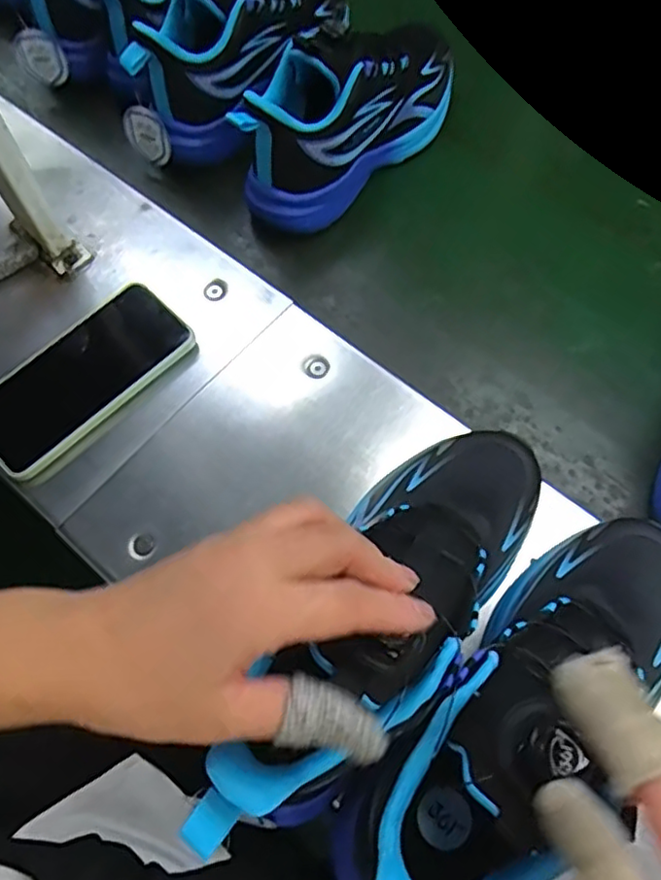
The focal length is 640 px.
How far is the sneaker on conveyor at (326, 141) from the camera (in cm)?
53.1
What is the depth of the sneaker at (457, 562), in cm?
33.4
